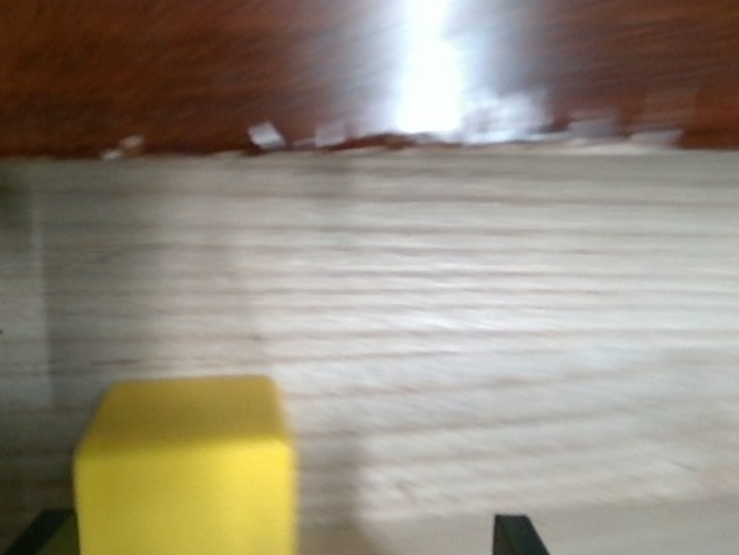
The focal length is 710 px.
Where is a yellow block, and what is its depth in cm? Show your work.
Location: (182, 459)
Endpoints: (78, 516), (294, 501)
Size in the image = sqrt((294 - 78)**2 + (516 - 501)**2) = 217 px
Physical size ~ 4.7 cm
Depth = focal length * physical size / size in the image = 710 * 4.7 / 217 = 15.4 cm
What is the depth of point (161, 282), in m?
0.200
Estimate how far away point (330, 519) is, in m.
0.219
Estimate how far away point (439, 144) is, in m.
0.119
